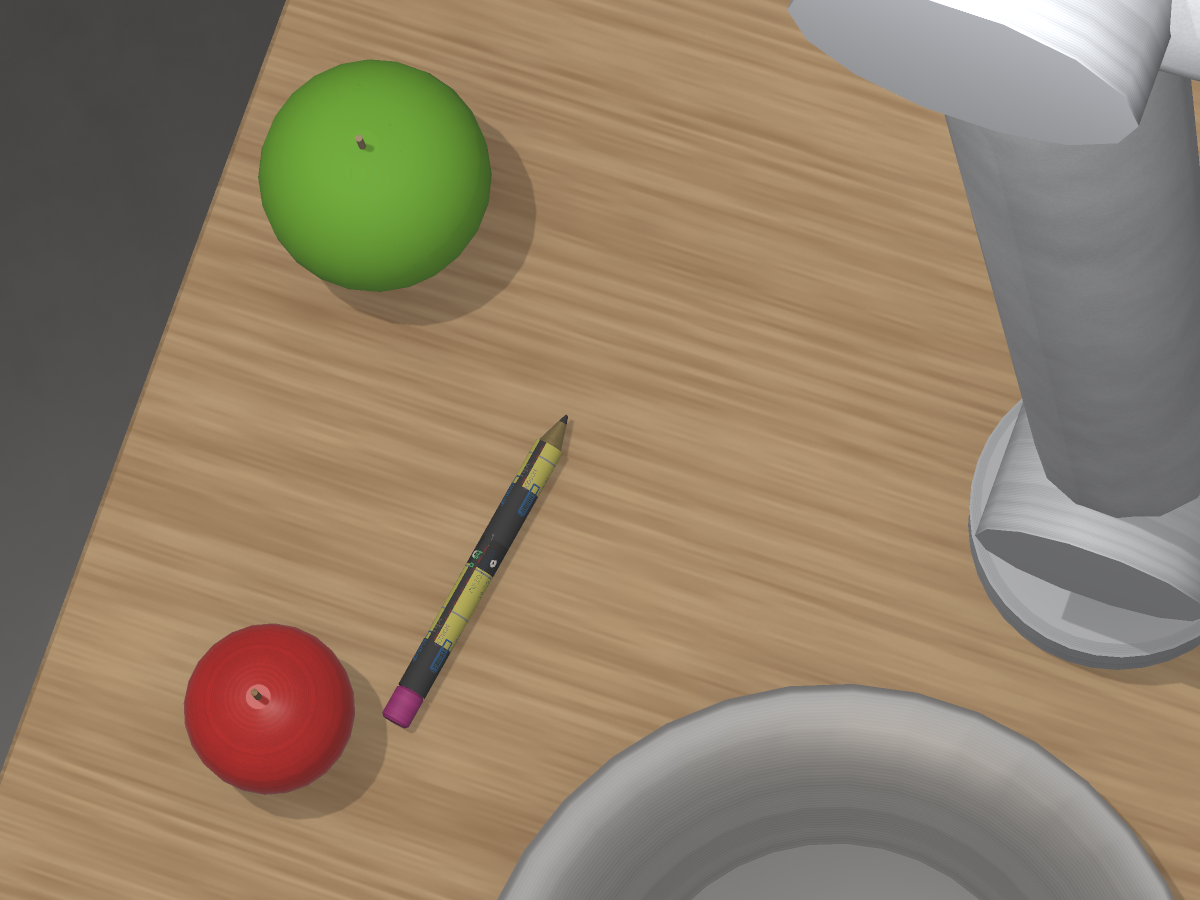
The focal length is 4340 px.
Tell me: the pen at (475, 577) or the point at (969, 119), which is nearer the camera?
the point at (969, 119)
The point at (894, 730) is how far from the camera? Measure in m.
1.52 m
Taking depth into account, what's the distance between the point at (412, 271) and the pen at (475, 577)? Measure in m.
0.11 m
